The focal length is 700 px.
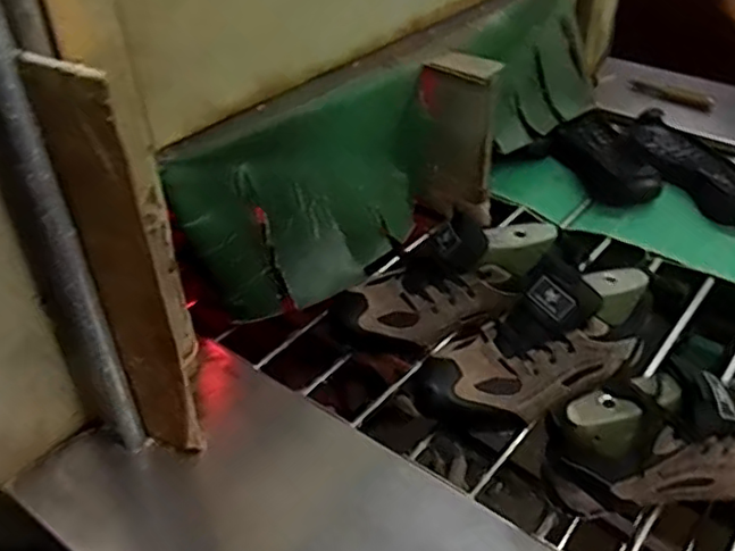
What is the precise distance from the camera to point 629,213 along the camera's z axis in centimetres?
98.9

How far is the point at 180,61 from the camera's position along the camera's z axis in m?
0.598

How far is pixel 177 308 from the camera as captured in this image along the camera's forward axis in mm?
656

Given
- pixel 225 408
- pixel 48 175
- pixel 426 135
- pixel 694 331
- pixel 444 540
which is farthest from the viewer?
pixel 694 331

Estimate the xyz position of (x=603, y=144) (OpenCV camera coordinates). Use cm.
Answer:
(38.3, -21.2, 111.4)

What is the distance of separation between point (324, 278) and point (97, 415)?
272 millimetres

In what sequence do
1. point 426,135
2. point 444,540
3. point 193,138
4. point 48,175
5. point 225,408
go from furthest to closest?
point 426,135, point 225,408, point 193,138, point 444,540, point 48,175

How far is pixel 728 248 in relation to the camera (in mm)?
922

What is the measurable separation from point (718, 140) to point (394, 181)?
0.603 metres

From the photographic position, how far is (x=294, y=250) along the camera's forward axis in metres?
0.784

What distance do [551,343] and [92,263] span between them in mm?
421

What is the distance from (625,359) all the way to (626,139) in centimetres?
51.1

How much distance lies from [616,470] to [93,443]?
476mm

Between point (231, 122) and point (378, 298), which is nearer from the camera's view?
point (231, 122)

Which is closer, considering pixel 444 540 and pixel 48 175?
pixel 48 175

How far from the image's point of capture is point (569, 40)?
1148 mm

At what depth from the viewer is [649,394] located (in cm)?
57.3

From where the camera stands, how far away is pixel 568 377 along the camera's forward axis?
69.2 centimetres

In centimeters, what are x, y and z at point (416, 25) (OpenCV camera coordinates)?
(6.0, -30.4, 84.9)

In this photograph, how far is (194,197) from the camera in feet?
2.247

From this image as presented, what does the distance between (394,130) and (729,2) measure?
99.7 cm

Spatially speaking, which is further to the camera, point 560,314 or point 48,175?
point 560,314

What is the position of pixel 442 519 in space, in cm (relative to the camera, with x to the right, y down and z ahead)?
(6.2, 20.2, 57.2)
